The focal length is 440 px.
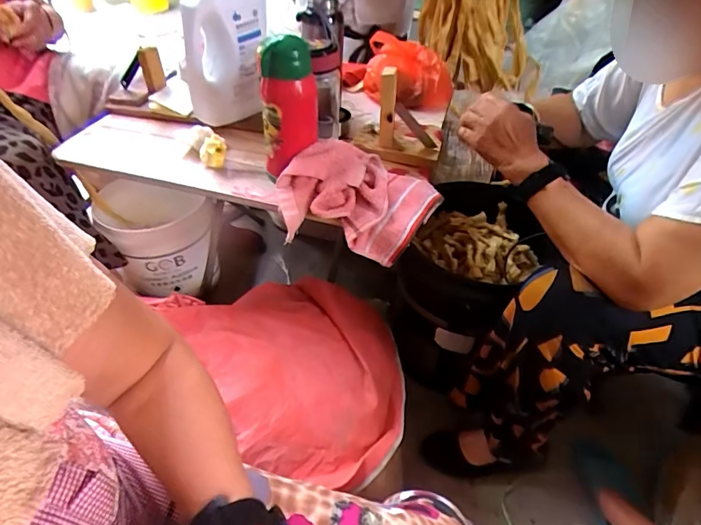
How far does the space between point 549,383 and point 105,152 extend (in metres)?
0.886

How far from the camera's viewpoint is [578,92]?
885 millimetres

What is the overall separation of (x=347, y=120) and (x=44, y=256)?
0.661 meters

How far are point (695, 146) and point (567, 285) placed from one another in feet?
0.755

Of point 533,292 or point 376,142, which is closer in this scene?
point 533,292

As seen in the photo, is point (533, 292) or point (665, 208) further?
point (533, 292)

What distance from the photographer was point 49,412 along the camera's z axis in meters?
0.208

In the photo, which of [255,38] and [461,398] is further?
[461,398]

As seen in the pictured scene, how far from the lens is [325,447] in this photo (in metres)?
0.667

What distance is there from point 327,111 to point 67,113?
72.0cm

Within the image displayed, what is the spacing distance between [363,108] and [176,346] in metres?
0.683

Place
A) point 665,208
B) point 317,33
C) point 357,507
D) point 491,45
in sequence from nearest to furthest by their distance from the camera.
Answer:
point 357,507
point 665,208
point 317,33
point 491,45

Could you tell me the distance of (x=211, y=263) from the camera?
109.7 centimetres

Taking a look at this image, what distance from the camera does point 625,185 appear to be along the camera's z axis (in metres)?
0.691

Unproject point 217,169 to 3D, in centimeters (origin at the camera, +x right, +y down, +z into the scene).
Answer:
(-21.6, -15.0, 71.7)

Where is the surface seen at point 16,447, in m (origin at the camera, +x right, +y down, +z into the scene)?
(-0.140, 0.077, 0.185)

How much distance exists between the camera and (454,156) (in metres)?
1.173

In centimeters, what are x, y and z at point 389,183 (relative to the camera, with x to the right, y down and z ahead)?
(5.9, -11.8, 66.3)

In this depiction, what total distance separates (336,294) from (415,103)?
0.430 metres

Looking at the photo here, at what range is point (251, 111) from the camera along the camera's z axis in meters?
0.792

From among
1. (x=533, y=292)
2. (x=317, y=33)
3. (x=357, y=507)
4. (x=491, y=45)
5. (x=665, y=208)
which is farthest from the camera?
(x=491, y=45)

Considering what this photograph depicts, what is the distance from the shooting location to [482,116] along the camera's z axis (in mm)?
650

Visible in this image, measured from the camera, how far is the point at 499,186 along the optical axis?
0.902m
